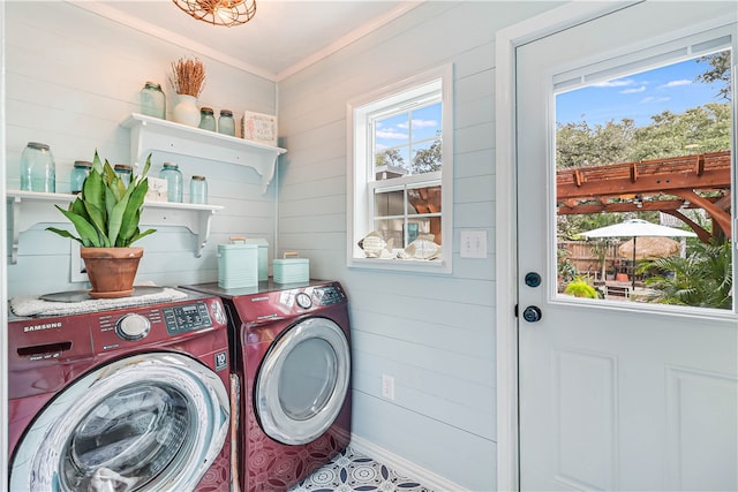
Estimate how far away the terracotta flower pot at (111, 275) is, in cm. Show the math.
Edge pixels: (80, 254), (143, 254)
Real span: about 25.2 cm
Apparent span = 143 - 80 = 63 px
Focal length: about 360 px
Depth = focal length * real span / apparent span = 360 * 25.2 / 63 = 144.0 cm
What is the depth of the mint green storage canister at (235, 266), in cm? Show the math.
Edge pixels: (237, 243), (237, 289)
Real span: about 24.8 cm
Apparent span = 289 - 243 = 46 px
Depth = focal length * real span / apparent span = 360 * 24.8 / 46 = 194.1 cm
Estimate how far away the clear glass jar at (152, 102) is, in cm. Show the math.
Edge pixels: (152, 81), (152, 117)
Real span: about 18.8 cm
Apparent span = 117 - 81 = 36 px
Depth = focal length * real span / apparent span = 360 * 18.8 / 36 = 188.0 cm
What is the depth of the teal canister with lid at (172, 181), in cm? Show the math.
Edge pixels: (166, 162), (180, 202)
Real span: about 23.5 cm
Apparent span = sqrt((180 - 166)^2 + (202 - 162)^2) = 42 px
Depth = focal length * real span / apparent span = 360 * 23.5 / 42 = 201.4 cm
